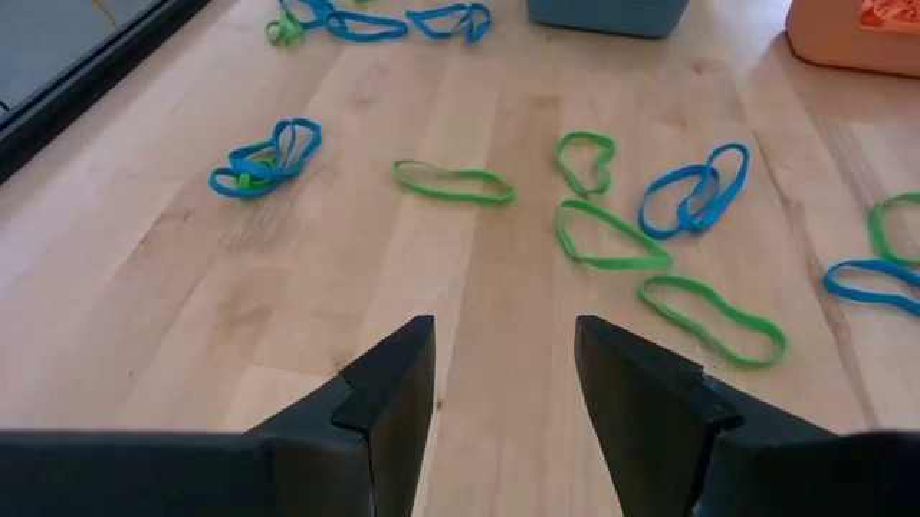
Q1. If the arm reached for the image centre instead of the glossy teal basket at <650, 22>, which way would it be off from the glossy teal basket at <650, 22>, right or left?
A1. Left.

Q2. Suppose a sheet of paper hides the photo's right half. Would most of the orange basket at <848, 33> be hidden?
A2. Yes.

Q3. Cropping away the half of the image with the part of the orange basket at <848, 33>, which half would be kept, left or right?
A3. Left.

